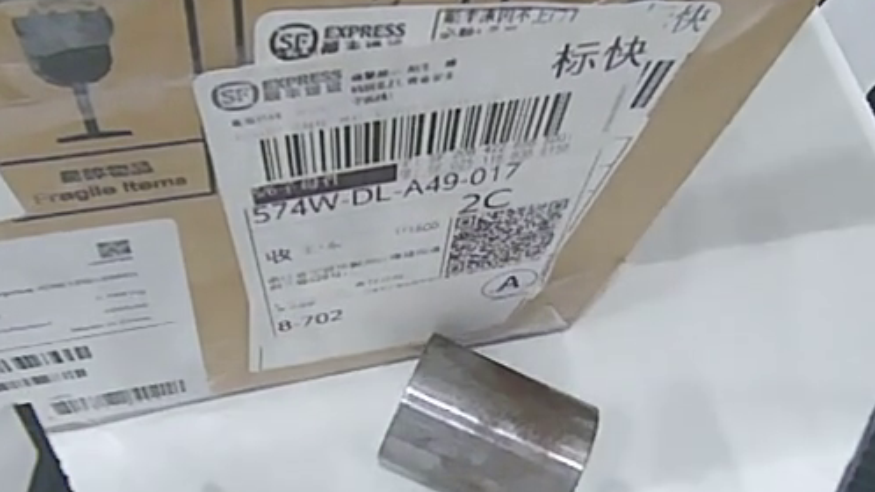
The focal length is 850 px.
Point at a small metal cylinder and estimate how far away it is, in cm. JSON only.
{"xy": [480, 434], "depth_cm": 20.9}
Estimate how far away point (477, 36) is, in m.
0.121
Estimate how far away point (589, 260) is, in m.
0.211
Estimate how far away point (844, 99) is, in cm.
31.4
